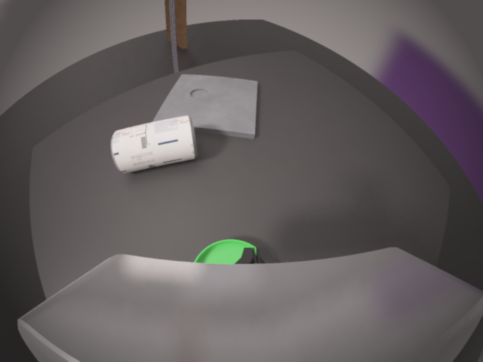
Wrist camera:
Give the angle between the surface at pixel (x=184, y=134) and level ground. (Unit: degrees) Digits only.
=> 35
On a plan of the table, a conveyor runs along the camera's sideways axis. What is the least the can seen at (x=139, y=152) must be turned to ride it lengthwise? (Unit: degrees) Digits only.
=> 17
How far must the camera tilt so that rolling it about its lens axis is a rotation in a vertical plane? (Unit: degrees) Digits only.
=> 58
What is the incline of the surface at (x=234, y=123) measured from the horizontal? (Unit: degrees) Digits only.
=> 0
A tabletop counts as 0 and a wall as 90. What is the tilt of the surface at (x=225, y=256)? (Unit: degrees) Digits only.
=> 0
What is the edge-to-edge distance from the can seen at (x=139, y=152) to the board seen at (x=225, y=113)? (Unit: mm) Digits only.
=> 18
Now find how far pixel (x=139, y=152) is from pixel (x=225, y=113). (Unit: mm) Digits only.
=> 178
